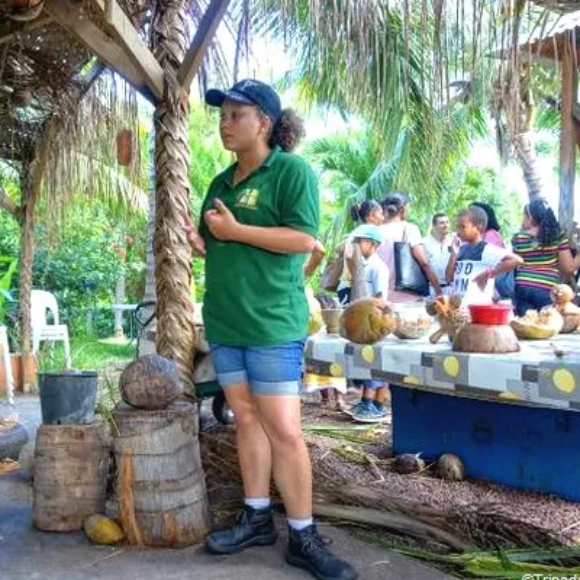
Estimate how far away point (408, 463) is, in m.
3.688
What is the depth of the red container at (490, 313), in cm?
281.8
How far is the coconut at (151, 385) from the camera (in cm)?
282.6
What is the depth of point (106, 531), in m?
2.773
